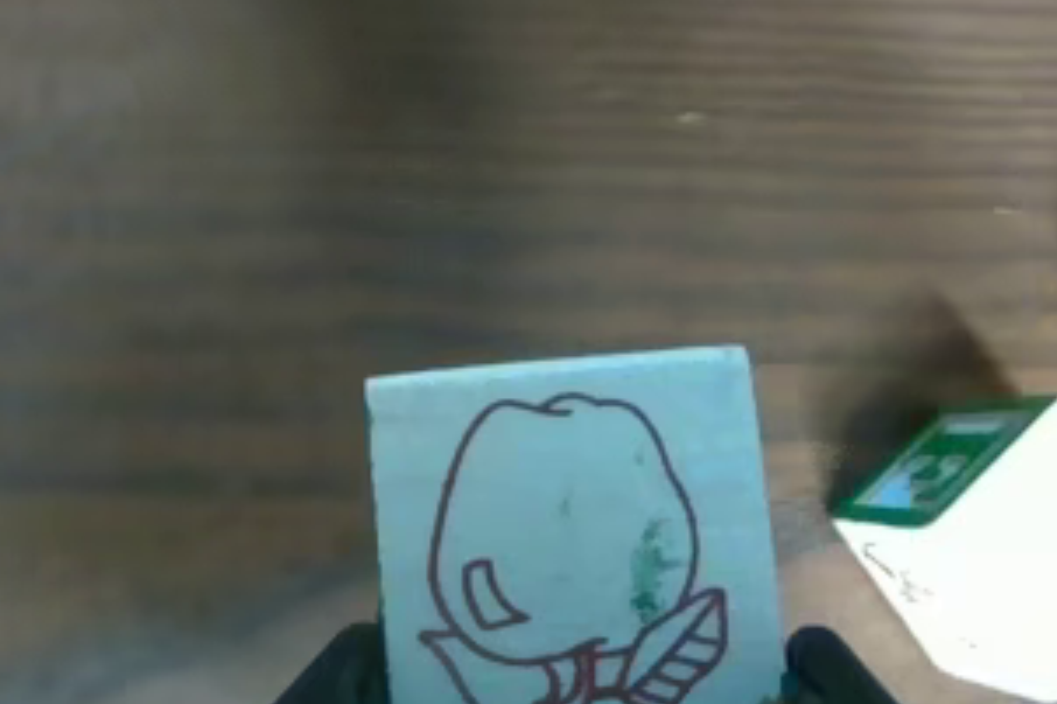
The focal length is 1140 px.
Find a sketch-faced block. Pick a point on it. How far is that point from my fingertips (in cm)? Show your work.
Where the fingertips would meet: pixel (572, 693), depth ≈ 9.5 cm
Sketch-faced block: pixel (568, 495), depth ≈ 8.5 cm
Ahead = object depth − fingertip depth = 8.5 − 9.5 = -1.0 cm
Right of the fingertips ≈ 0.0 cm
Down from the fingertips ≈ -1.9 cm
Straight-line distance = √(ahead² + right² + down²) = √((-1.0)² + 0.0² + (-1.9)²) = 2.1 cm
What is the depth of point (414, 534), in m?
0.083
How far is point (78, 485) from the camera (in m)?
0.150
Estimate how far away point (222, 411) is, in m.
0.157
